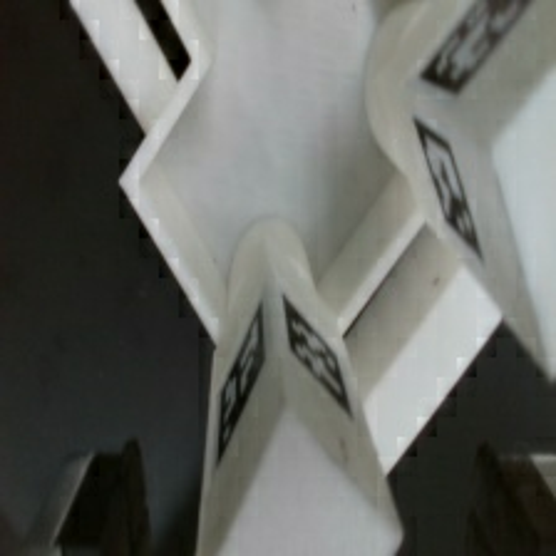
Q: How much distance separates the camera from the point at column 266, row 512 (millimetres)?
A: 75 mm
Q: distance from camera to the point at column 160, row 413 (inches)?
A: 6.7 in
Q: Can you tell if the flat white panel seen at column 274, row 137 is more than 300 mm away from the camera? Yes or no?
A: No
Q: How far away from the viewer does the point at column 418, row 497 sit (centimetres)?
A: 19.1 cm
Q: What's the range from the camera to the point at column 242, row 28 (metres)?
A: 0.140 m
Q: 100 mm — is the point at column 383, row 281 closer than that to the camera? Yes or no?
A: No
